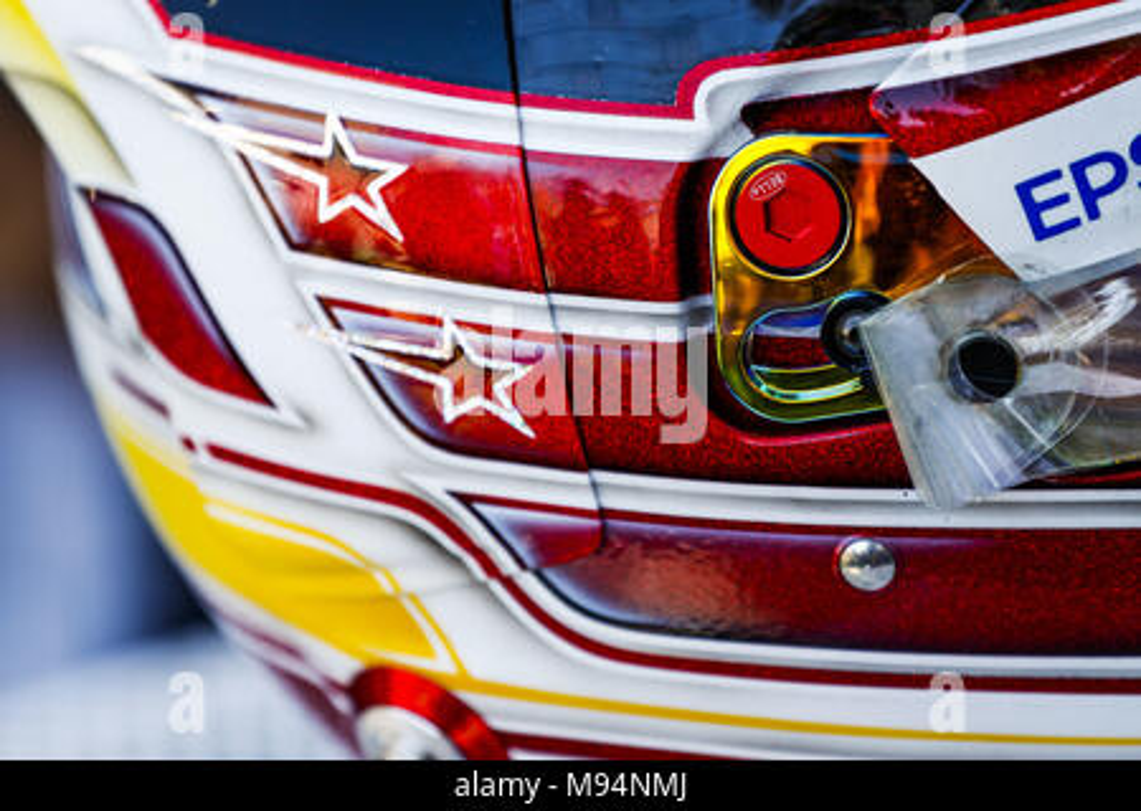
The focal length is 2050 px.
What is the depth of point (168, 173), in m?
0.382
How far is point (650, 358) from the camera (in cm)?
37.7
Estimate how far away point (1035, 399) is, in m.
0.366
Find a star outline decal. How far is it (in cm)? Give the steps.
Location: (439, 381)
Opposite edges: (302, 328), (533, 432)
Apparent size = √((533 − 302)² + (432 − 328)²) = 253 px
Actual size ≈ 4.7 cm
Distance from the camera = focal length × actual size ÷ apparent size = 2050 × 4.7 ÷ 253 = 38.1 cm
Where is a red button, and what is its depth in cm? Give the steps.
Location: (789, 219)
Opposite edges: (754, 173), (827, 262)
Apparent size = √((827 − 754)² + (262 − 173)²) = 115 px
Actual size ≈ 2.1 cm
Distance from the camera = focal length × actual size ÷ apparent size = 2050 × 2.1 ÷ 115 = 37.4 cm
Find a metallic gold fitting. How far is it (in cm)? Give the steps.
Location: (817, 264)
Opposite edges: (759, 414), (870, 135)
Apparent size = √((870 − 759)² + (414 − 135)²) = 300 px
Actual size ≈ 5.4 cm
Distance from the camera = focal length × actual size ÷ apparent size = 2050 × 5.4 ÷ 300 = 36.9 cm
